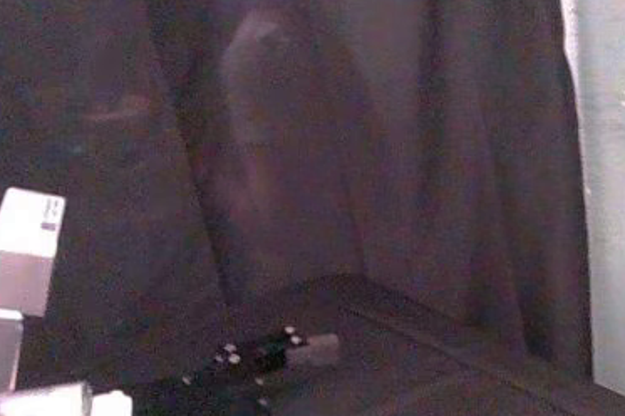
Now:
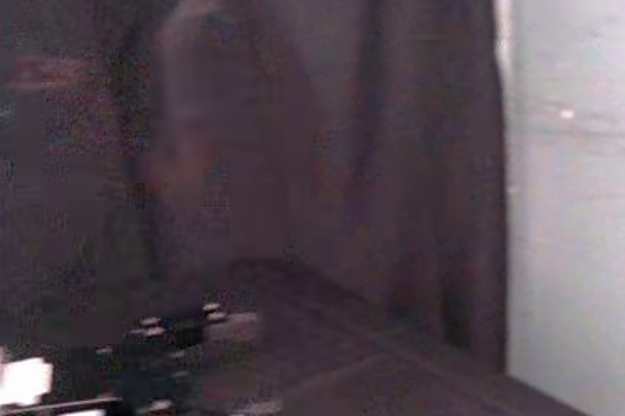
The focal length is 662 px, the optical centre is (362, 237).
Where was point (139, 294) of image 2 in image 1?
[215, 319]
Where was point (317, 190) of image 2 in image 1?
[386, 204]
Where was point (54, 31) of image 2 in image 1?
[120, 65]
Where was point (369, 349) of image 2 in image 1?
[451, 365]
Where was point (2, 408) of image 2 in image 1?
out of view
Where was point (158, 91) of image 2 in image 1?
[223, 116]
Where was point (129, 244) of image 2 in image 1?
[203, 269]
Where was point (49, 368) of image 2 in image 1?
[130, 401]
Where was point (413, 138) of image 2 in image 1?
[480, 144]
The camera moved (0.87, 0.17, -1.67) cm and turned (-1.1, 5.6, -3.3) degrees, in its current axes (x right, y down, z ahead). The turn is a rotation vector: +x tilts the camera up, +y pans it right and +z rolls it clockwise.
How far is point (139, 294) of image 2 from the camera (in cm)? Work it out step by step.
Match in image 1: (215, 319)
Lens distortion: small
Corrected for the turn = (215, 319) rotated by (1.1, -5.6, 3.3) degrees = (142, 297)
Disparity in x = 142 - 139 = 3 px, too small to triangulate
Depth: about 81.9 cm
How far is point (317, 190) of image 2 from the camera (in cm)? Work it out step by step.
Match in image 1: (386, 204)
Lens distortion: small
Corrected for the turn = (386, 204) rotated by (1.1, -5.6, 3.3) degrees = (323, 191)
Disparity in x = 323 - 317 = 6 px, too small to triangulate
Depth: about 90.3 cm
